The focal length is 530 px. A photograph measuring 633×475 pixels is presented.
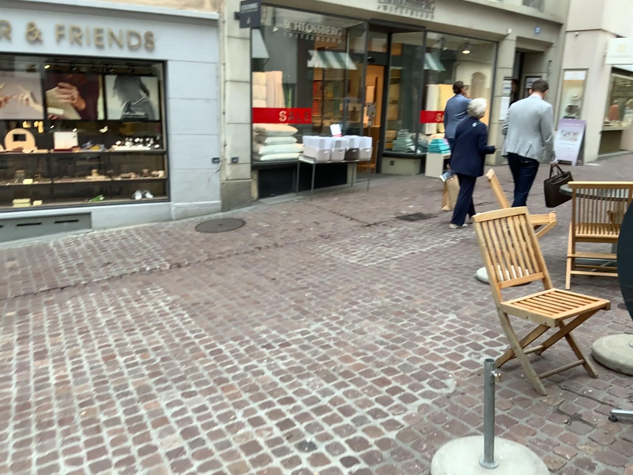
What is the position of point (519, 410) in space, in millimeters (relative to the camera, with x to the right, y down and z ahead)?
(1022, 849, 2596)

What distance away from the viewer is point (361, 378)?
9.96ft

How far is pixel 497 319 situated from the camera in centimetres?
378

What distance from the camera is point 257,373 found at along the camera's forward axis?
10.5 feet

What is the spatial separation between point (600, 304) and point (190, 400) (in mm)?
2286

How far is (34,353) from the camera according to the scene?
3693mm

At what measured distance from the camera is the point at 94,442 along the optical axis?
2.59 metres

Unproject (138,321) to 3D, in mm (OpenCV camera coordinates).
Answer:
(-1370, 665, 4188)

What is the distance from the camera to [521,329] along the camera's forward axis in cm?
354

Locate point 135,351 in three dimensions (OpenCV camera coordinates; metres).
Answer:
(-1.20, 0.78, 3.63)

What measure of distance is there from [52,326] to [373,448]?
9.69 ft

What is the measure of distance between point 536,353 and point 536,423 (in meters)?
0.68

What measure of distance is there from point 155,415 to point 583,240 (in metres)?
3.52

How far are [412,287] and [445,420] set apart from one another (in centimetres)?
207

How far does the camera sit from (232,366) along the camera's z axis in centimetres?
331

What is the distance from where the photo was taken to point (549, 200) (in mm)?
4426

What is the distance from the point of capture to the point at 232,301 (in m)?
4.51

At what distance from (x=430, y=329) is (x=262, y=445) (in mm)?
1633
